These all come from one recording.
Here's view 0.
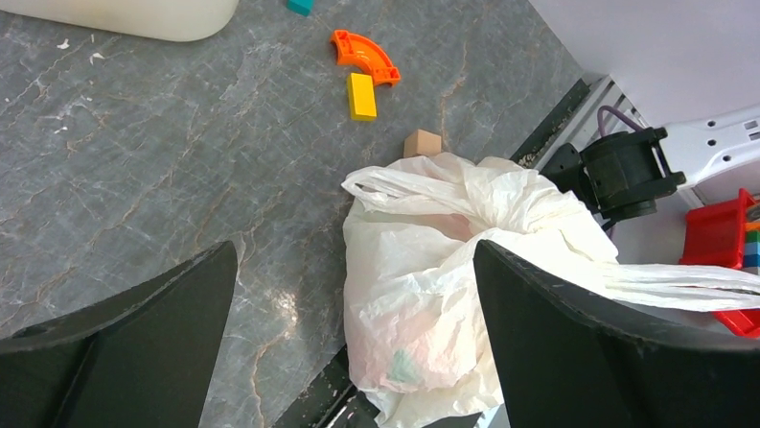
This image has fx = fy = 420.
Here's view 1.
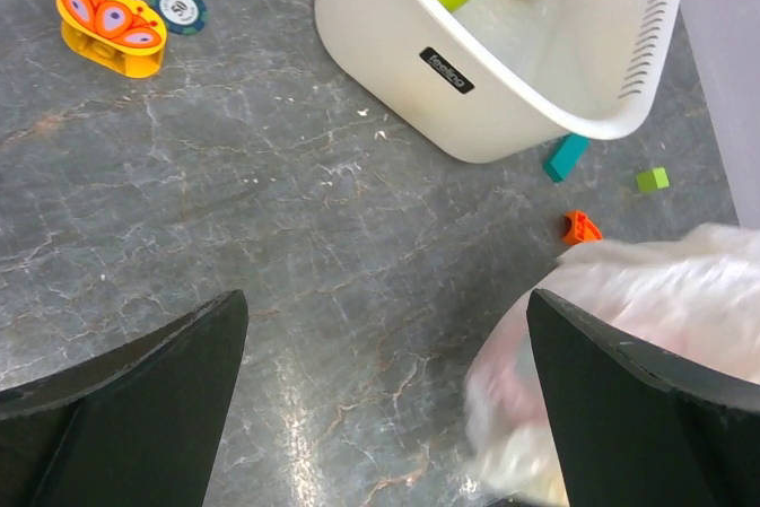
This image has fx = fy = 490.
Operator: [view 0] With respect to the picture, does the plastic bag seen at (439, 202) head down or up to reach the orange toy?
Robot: up
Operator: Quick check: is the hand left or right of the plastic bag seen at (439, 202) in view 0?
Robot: left
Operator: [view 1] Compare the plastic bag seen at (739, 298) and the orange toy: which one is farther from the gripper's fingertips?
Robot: the orange toy
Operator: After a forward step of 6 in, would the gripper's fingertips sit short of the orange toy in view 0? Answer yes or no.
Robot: yes
